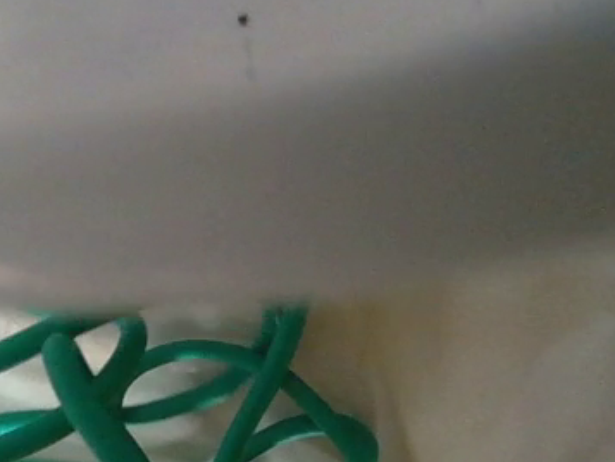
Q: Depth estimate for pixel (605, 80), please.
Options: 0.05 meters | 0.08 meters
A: 0.08 meters
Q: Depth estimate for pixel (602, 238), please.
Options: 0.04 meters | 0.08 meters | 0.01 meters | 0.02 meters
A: 0.08 meters
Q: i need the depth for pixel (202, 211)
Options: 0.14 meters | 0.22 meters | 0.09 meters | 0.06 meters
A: 0.09 meters
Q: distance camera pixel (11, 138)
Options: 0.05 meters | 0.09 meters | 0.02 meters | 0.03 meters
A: 0.09 meters
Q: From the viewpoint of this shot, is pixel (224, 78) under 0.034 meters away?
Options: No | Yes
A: No
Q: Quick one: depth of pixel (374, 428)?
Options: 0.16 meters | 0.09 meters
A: 0.09 meters
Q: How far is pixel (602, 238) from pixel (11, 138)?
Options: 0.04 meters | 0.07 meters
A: 0.07 meters
